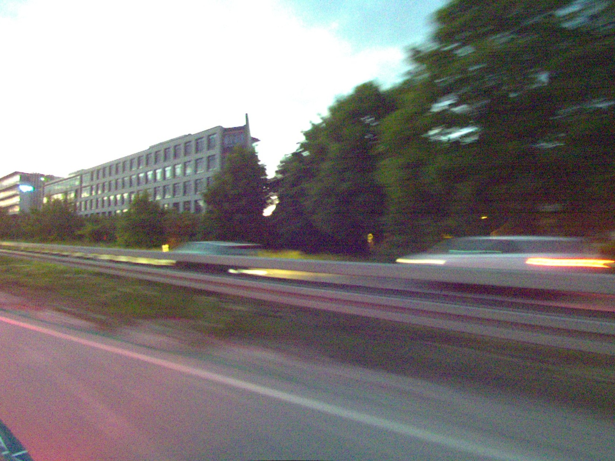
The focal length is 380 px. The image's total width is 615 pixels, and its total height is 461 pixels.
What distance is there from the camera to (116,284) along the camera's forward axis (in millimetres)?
9893

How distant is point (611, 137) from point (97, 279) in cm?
1731

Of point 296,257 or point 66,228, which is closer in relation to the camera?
point 296,257

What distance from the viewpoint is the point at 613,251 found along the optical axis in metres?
8.95

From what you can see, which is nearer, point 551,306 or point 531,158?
point 551,306

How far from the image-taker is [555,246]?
967 centimetres

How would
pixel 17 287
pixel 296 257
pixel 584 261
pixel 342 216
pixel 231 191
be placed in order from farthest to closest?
1. pixel 231 191
2. pixel 342 216
3. pixel 17 287
4. pixel 584 261
5. pixel 296 257

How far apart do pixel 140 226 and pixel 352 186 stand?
118 feet

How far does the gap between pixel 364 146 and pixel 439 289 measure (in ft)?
52.6

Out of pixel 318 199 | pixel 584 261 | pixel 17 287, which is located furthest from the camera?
pixel 318 199

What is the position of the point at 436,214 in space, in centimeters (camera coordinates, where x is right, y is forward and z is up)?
(615, 1861, 73)

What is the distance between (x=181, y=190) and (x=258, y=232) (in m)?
32.8

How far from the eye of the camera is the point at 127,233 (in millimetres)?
49118

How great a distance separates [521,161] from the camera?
1549cm

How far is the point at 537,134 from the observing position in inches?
564

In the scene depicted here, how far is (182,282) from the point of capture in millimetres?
8622

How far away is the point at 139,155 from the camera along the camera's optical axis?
76681 millimetres

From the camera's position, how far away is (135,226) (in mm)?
50425

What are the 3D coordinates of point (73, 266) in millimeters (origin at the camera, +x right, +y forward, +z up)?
(-8556, 13684, -1264)

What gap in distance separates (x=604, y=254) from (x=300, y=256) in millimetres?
7164

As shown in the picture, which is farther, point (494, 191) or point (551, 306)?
point (494, 191)

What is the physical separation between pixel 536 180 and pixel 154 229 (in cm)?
4774

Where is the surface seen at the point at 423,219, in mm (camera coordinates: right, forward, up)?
(5940, 20041, 578)
